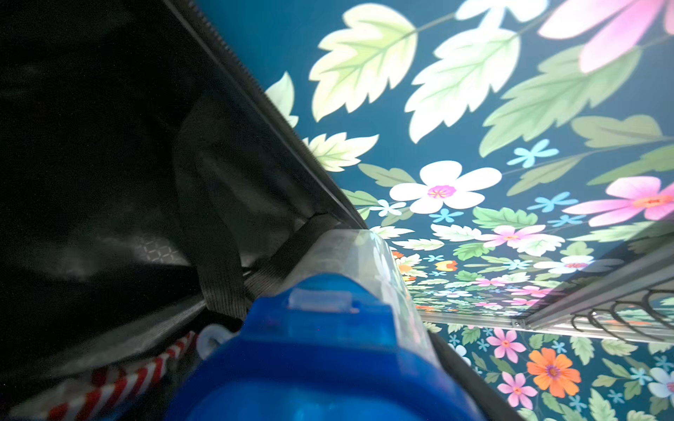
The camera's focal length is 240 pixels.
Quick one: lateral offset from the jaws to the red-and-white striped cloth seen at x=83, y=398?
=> Approximately 8.4 cm left.
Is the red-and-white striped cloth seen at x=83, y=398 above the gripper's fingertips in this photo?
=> No.
